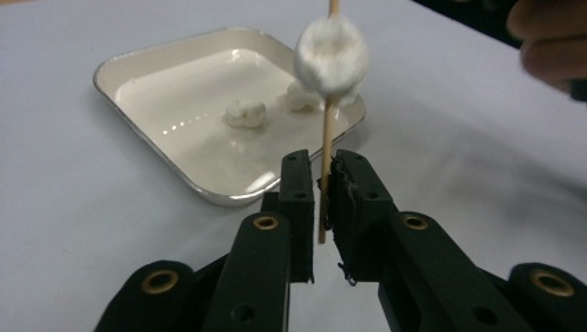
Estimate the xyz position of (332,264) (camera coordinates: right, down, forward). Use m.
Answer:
(0.022, 0.053, 0.159)

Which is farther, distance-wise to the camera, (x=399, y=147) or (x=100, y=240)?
(x=399, y=147)

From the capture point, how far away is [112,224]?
0.150 meters

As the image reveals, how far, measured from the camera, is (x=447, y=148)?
0.807 feet

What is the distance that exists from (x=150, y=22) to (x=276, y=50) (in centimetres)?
12.6

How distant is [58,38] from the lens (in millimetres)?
240

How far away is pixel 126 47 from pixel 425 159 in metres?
0.260

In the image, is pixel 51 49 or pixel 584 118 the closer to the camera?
pixel 51 49

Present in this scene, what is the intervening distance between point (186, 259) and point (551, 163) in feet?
1.010

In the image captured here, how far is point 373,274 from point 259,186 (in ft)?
0.377

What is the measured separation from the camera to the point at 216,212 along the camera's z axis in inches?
6.54

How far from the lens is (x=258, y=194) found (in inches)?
6.50

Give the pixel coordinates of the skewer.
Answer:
(324, 159)

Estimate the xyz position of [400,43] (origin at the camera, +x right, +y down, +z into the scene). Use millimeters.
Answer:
(132, -149, 363)

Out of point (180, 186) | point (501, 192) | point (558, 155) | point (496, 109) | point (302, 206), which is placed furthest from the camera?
point (496, 109)

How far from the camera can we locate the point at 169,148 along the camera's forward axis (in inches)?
7.34

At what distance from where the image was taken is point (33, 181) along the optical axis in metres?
0.157

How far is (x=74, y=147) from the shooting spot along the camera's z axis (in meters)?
0.176
